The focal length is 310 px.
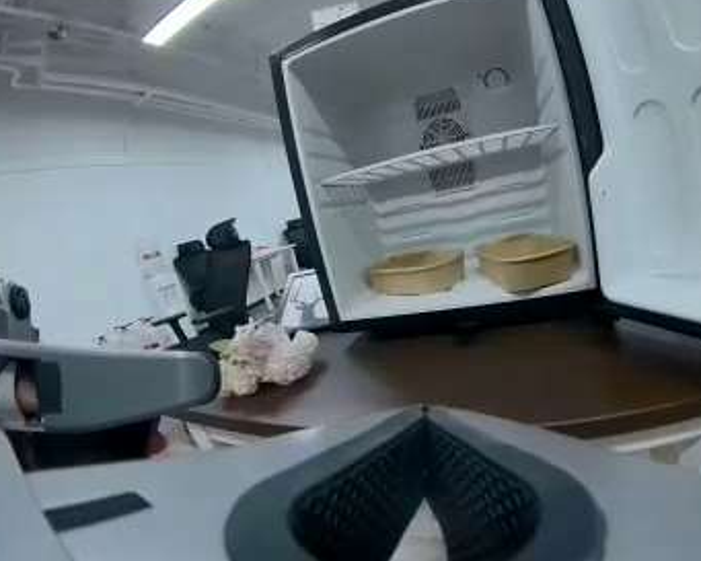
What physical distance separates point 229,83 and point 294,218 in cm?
254.6

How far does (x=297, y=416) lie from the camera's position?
36.3 cm

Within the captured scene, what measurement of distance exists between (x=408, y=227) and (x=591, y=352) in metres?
0.43

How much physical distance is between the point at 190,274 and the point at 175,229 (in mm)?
656

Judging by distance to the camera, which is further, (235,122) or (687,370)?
(235,122)

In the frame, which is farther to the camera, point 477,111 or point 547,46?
point 477,111

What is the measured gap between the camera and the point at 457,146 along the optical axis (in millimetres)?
373

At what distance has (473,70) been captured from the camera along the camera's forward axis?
47.5cm

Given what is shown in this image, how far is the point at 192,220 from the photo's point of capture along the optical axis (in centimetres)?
412.1

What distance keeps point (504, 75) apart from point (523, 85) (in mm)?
46

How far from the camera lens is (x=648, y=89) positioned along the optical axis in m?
0.16

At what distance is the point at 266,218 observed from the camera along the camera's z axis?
529.2cm

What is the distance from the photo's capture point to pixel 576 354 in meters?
0.28

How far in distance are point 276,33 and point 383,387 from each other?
4.89 m

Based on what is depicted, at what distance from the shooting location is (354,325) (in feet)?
1.63

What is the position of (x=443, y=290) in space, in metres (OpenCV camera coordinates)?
(0.139, 0.017, 0.456)

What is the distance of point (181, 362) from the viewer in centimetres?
13.7

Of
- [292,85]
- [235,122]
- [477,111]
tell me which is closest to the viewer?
[292,85]

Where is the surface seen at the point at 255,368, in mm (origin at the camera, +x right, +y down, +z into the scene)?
(-134, 123, 439)

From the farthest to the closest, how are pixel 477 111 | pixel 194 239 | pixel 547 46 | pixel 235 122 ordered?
pixel 235 122 > pixel 194 239 > pixel 477 111 > pixel 547 46

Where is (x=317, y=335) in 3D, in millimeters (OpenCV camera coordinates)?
(-65, 107, 611)

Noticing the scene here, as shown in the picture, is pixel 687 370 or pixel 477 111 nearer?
pixel 687 370

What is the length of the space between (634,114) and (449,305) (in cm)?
32.4
